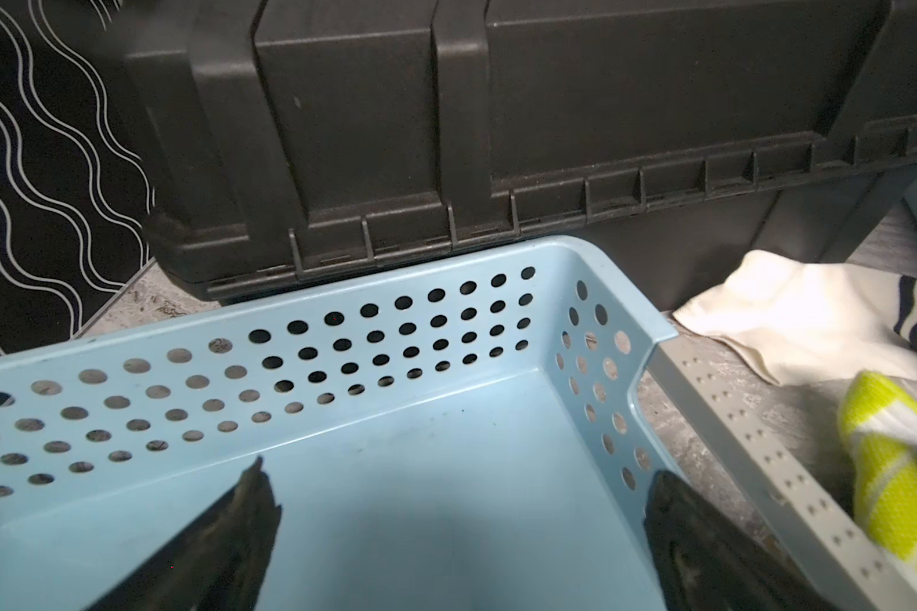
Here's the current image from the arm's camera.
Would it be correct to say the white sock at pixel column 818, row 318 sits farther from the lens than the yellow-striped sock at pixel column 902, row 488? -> Yes
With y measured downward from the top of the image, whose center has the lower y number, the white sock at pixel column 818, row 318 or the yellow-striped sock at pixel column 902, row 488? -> The white sock
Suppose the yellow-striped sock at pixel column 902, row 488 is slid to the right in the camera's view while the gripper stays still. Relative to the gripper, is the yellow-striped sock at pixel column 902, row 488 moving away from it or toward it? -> Away from it
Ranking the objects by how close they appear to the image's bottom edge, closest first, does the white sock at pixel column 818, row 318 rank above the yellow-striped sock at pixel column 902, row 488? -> No
